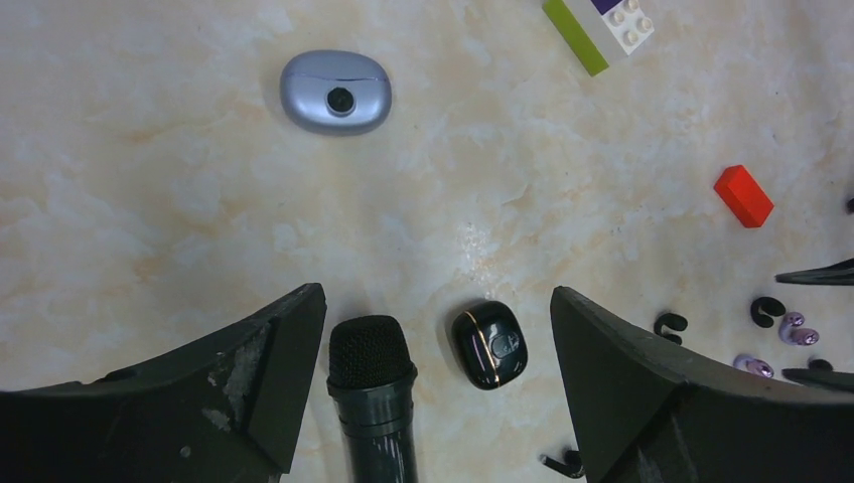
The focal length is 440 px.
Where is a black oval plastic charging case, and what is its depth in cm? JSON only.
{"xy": [490, 347], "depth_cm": 26.8}
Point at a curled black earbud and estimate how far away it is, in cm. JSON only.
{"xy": [766, 306], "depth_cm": 36.8}
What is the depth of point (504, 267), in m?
0.300
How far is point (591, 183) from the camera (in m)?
0.324
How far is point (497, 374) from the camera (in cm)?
27.1
